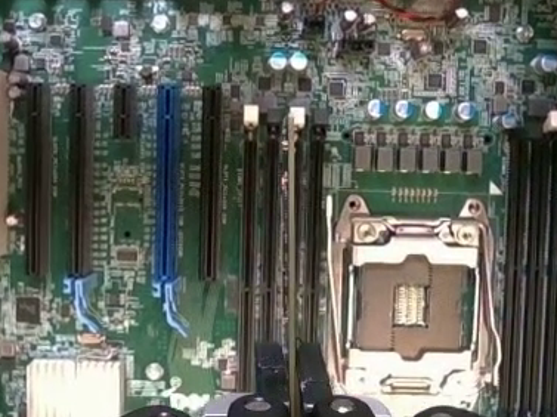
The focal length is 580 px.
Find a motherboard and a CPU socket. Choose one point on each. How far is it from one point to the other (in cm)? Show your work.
Motherboard: pixel (126, 235), depth ≈ 27.8 cm
CPU socket: pixel (414, 299), depth ≈ 27.5 cm
Difference in the image plane ≈ 14.0 cm
Depth difference = 27.8 − 27.5 = 0.3 cm
Straight-line distance = √(difference in the image plane² + depth difference²) = √(14.0² + 0.3²) = 14.0 cm
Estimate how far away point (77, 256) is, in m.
0.270
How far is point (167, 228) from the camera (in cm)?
26.8
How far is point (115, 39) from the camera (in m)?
0.275
